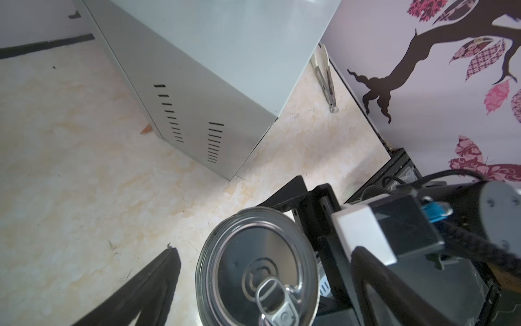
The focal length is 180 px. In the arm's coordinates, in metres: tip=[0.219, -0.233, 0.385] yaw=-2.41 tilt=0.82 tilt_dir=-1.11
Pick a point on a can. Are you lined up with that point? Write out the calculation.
Can: at (257, 250)
Spot straight below the gripper: (245, 248)
Offset right in the picture ~ 0.009 m
Offset up in the picture ~ -0.002 m
Picture right, in the arm's axes = (cos(yaw), sin(yaw)) = (cos(-2.41), sin(-2.41)) = (-0.744, -0.668)
Picture up, in the arm's axes = (-sin(yaw), cos(yaw)) = (0.668, -0.744)
Move = offset right * picture right + offset up * picture up = 0.009 * (-0.744, -0.668) + (-0.002) * (0.668, -0.744) = (-0.008, -0.005) m
Target = tip + move = (0.219, -0.233) + (-0.008, -0.005) = (0.211, -0.238) m
Length of the move = sqrt((-0.008)**2 + (-0.005)**2) = 0.009 m
Lined up (within 0.02 m)? 0.009 < 0.02, so yes
